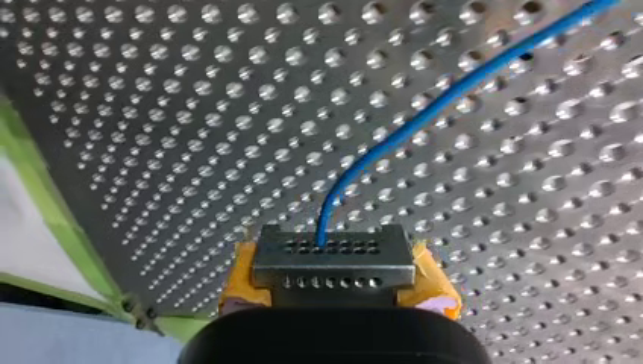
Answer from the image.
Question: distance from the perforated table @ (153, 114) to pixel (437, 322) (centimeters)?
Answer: 24.3 centimeters

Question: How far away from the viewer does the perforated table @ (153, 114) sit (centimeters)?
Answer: 28.0 centimeters

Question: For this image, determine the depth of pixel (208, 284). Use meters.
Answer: 0.391 meters

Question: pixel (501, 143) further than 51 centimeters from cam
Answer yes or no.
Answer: No

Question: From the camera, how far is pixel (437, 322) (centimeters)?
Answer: 8.3 centimeters

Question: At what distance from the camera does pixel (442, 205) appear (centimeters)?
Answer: 24.8 centimeters

